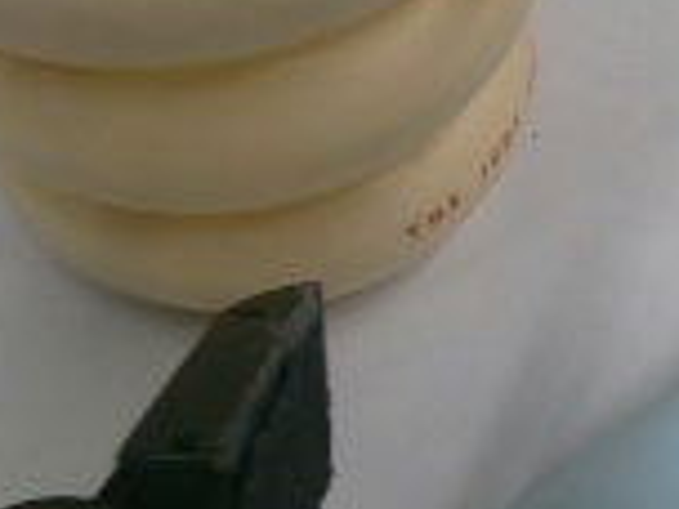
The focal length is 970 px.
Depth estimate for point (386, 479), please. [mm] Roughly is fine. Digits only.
163
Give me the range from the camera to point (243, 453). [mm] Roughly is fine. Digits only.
74
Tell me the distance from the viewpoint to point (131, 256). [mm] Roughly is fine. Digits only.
161
